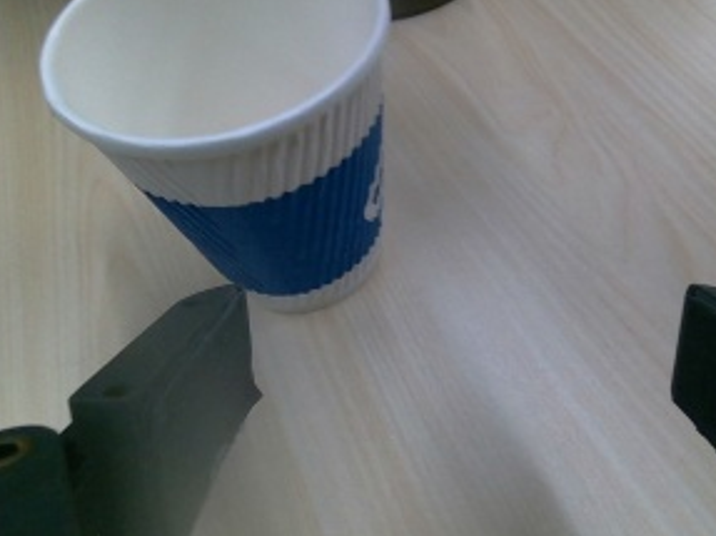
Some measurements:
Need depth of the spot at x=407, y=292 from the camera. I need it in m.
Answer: 0.187 meters
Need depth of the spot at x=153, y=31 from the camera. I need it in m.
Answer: 0.150 meters
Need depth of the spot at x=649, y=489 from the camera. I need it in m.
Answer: 0.142 meters
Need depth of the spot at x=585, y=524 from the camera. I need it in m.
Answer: 0.141 meters
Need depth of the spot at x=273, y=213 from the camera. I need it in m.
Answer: 0.132 meters
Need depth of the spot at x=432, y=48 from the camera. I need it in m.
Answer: 0.255 meters
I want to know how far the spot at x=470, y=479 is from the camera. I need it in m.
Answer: 0.152 meters
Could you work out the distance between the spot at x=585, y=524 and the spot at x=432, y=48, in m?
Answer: 0.209 meters
